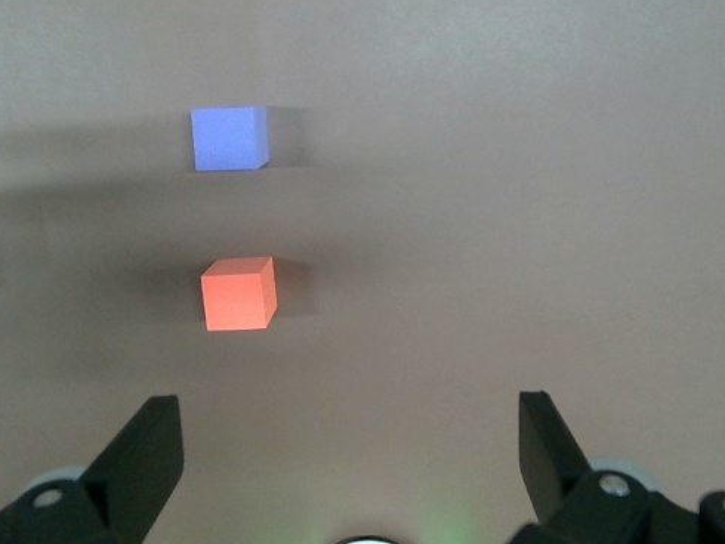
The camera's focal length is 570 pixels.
Robot, how far are your fingertips from the orange block at column 240, row 291?
(a) 8.9 inches
(b) 17.4 inches
(c) 33.8 inches
(d) 65.7 inches
b
Robot, how far are your fingertips from the purple block at column 230, row 138?
(a) 16.9 inches
(b) 43.3 inches
(c) 69.5 inches
(d) 27.0 inches
a
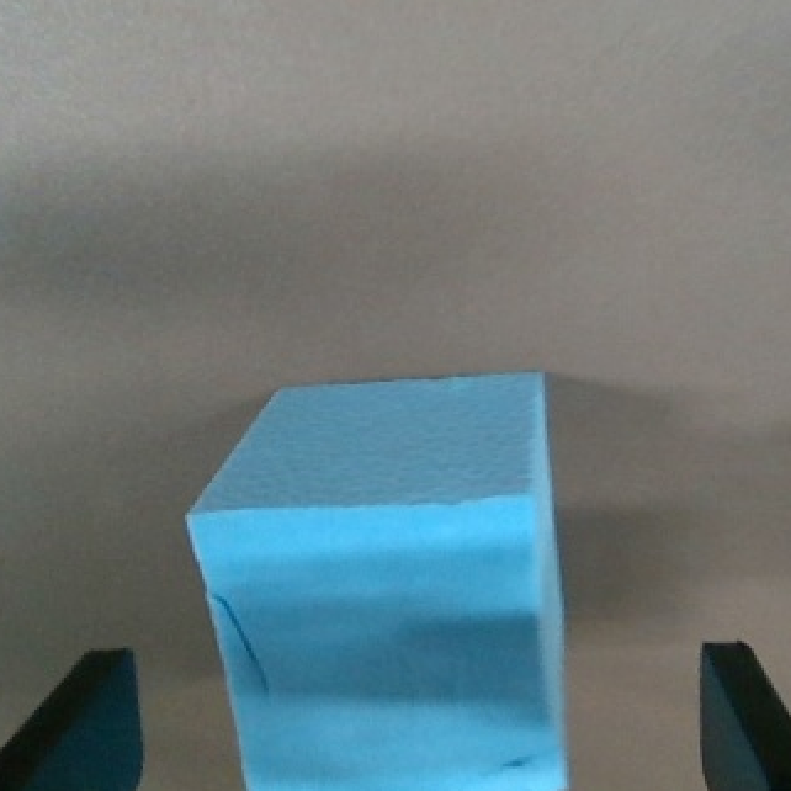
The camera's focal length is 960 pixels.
Robot, how far are your fingertips from the blue block at column 390, row 592?
(a) 0.3 inches
(b) 0.5 inches
(c) 1.0 inches
c
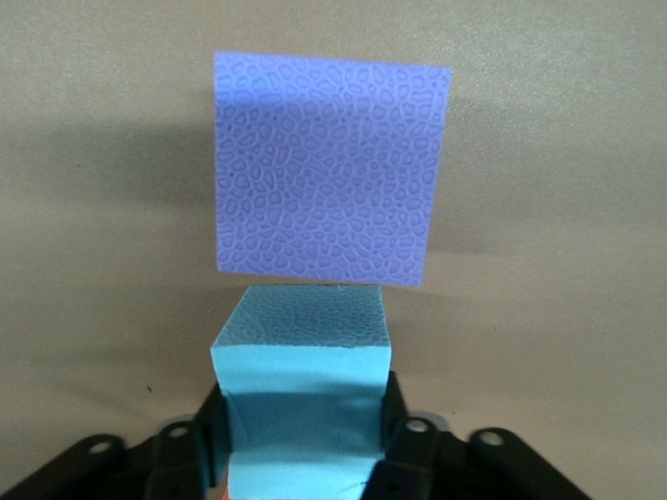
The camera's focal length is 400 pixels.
Robot, how far are your fingertips from the blue block at column 302, row 349?
(a) 0.8 inches
(b) 1.2 inches
(c) 1.8 inches
(d) 0.6 inches
c
